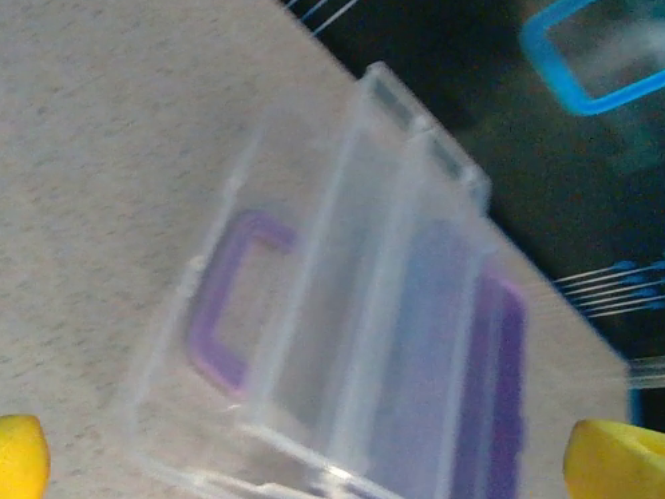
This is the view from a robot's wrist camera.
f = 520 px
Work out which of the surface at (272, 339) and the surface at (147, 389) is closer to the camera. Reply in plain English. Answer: The surface at (272, 339) is the nearer one.
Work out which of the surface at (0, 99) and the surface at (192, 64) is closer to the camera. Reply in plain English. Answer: The surface at (0, 99) is the nearer one.
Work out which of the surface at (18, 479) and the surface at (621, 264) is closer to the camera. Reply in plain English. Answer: The surface at (18, 479) is the nearer one.
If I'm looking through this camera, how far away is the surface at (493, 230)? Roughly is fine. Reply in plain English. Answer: Estimated at 667 millimetres.
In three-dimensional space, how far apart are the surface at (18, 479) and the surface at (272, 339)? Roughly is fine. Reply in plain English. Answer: Somewhere around 143 millimetres.
